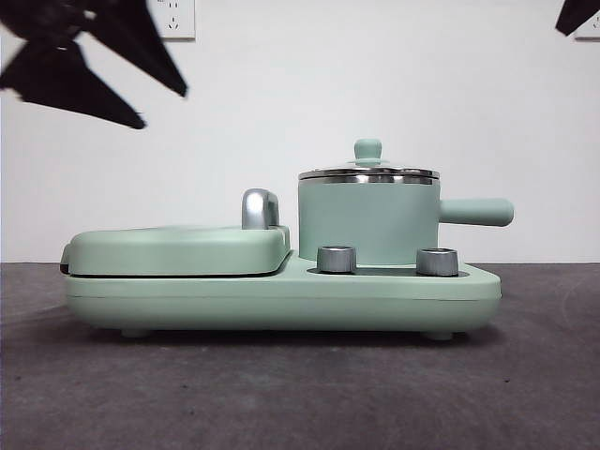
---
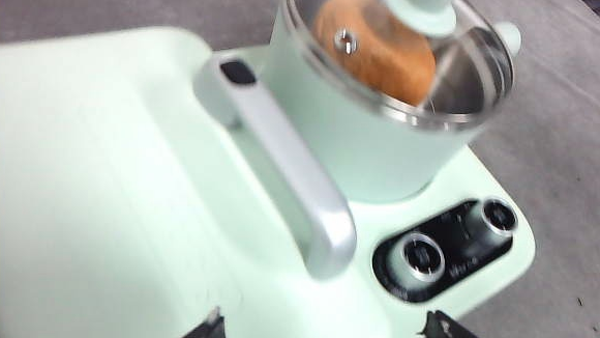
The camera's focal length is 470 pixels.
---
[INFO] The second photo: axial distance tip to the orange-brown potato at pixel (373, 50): 8.2 inches
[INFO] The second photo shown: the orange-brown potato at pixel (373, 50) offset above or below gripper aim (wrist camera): Up 2.5 inches
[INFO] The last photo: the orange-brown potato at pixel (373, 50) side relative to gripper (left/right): Right
